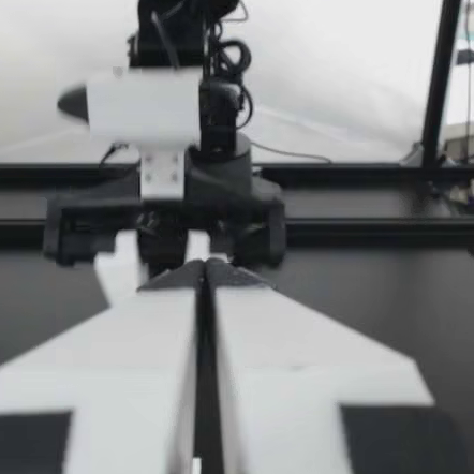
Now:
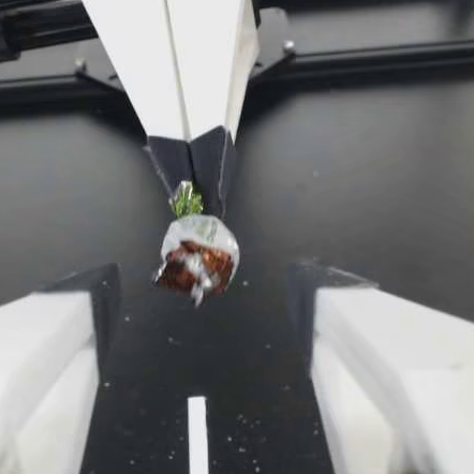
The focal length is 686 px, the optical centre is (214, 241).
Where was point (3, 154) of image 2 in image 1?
[53, 277]
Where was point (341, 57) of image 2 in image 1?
[324, 223]
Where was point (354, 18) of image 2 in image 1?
[336, 196]
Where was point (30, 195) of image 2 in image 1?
[74, 308]
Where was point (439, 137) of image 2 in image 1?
[396, 288]
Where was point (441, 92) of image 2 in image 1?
[400, 255]
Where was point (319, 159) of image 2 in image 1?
[302, 297]
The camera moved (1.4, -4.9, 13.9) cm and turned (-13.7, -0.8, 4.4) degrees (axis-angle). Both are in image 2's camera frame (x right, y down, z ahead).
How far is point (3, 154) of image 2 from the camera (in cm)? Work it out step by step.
Same point in image 1: (53, 277)
Lens distortion: small
With the camera's turn undone = (53, 277) rotated by (13.7, 0.8, -4.4) degrees = (58, 124)
Shift in x = 58 − 3 = 55 px
Pixels from centre = 58 − 214 = -156 px
Depth = (focal length × move right − pixels from centre × move ahead) ÷ shift = (686 × 1.4 − (-156) × 13.9) ÷ 55 = (960.4 − (-2168.4)) ÷ 55 = 3128.8 ÷ 55 = 56.9 cm
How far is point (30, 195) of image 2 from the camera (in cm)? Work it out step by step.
Same point in image 1: (74, 308)
Lens distortion: small
With the camera's turn undone = (74, 308) rotated by (13.7, 0.8, -4.4) degrees = (83, 154)
Shift in x = 83 − 30 = 53 px
Pixels from centre = 83 − 214 = -131 px
Depth = (focal length × move right − pixels from centre × move ahead) ÷ shift = (686 × 1.4 − (-131) × 13.9) ÷ 53 = (960.4 − (-1820.9)) ÷ 53 = 2781.3 ÷ 53 = 52.5 cm
